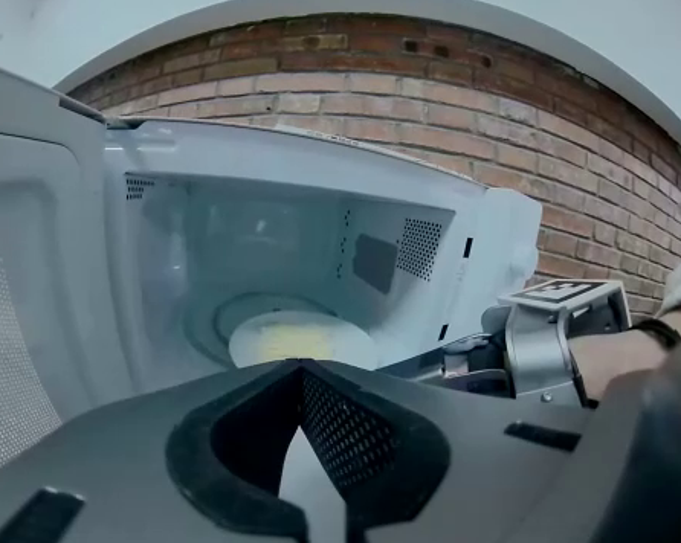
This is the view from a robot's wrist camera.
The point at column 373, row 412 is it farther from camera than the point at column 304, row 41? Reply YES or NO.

NO.

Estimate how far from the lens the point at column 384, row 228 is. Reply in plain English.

Estimated at 33.2 cm.

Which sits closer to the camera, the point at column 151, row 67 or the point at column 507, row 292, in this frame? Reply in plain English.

The point at column 507, row 292, I think.

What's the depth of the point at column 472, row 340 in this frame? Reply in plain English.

That's 14.3 cm.

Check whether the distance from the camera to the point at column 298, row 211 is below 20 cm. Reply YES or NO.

NO.

